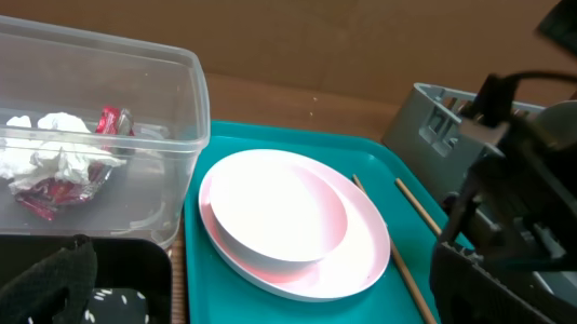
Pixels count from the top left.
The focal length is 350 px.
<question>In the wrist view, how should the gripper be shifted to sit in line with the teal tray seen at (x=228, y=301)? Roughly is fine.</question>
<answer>Getting the TCP in line with the teal tray seen at (x=228, y=301) takes 3 centimetres left and 16 centimetres down.</answer>
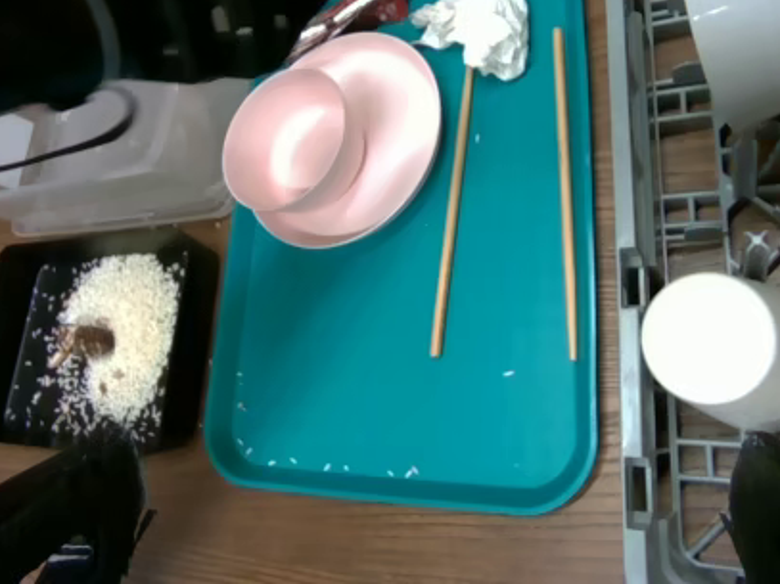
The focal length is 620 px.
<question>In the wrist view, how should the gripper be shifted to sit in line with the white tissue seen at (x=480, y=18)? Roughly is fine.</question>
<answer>Getting the TCP in line with the white tissue seen at (x=480, y=18) takes 3 centimetres right and 3 centimetres up.</answer>
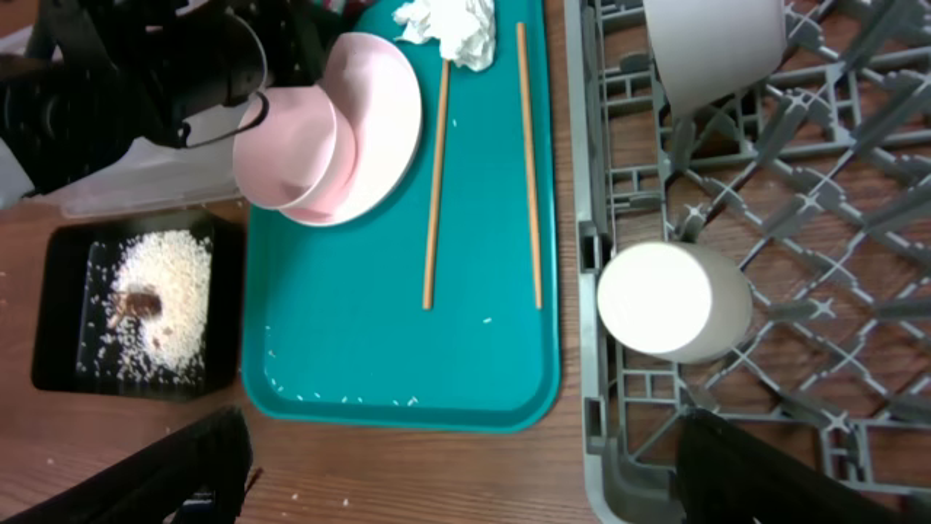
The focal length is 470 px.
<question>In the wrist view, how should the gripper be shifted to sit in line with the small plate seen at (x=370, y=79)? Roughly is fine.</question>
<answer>Getting the TCP in line with the small plate seen at (x=370, y=79) takes 9 centimetres left and 4 centimetres up.</answer>
